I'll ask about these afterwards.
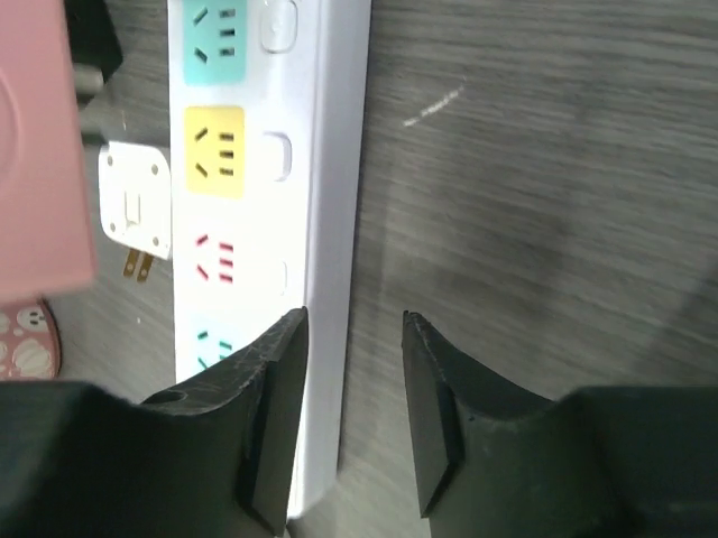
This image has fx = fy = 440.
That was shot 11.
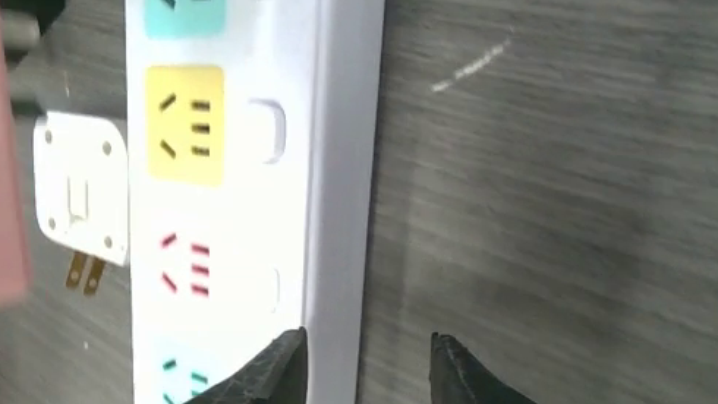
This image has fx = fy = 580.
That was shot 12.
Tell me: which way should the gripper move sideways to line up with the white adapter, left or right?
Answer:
Left
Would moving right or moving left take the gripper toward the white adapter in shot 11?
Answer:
Left
